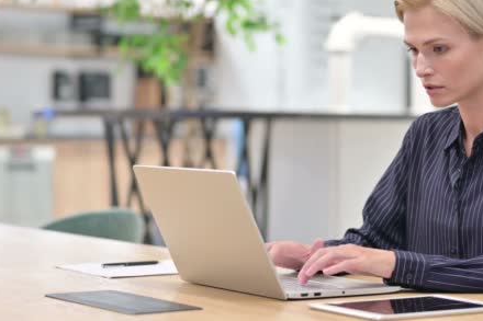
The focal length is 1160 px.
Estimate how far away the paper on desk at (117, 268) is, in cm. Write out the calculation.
Edges: (62, 268), (175, 265)
True span across the line of sight: about 20.9 cm
Span in pixels = sqrt((175 - 62)^2 + (268 - 265)^2) = 113 px
Depth = focal length * true span / span in pixels = 1160 * 20.9 / 113 = 214.5 cm
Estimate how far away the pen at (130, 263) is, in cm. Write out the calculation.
Edges: (101, 265), (158, 262)
True span across the line of sight: about 11.0 cm
Span in pixels = sqrt((158 - 101)^2 + (265 - 262)^2) = 57 px
Depth = focal length * true span / span in pixels = 1160 * 11.0 / 57 = 223.9 cm
